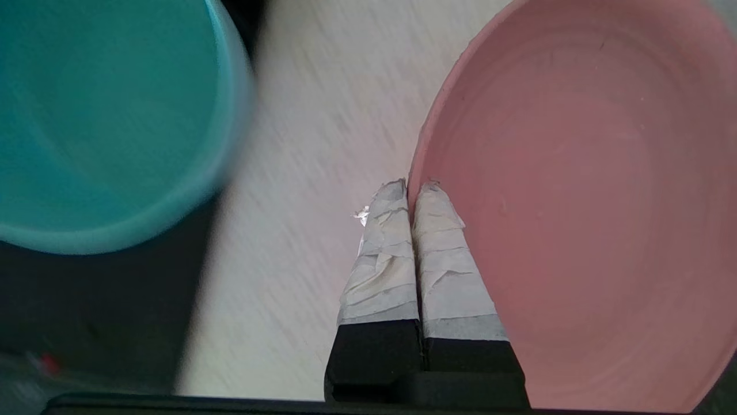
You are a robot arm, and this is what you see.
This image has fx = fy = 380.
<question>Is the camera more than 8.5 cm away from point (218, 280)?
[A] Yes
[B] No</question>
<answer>A</answer>
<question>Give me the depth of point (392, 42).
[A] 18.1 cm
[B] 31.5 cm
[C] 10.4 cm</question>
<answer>A</answer>
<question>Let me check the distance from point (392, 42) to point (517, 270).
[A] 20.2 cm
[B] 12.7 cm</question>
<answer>B</answer>
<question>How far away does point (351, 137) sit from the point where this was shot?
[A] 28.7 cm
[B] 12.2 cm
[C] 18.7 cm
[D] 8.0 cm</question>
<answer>C</answer>
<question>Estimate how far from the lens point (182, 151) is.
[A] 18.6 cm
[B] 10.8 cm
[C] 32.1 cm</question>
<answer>A</answer>
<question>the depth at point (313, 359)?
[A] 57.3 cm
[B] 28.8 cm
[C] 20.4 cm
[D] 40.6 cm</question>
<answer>C</answer>
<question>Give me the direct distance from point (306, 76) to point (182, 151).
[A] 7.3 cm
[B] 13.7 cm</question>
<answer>A</answer>
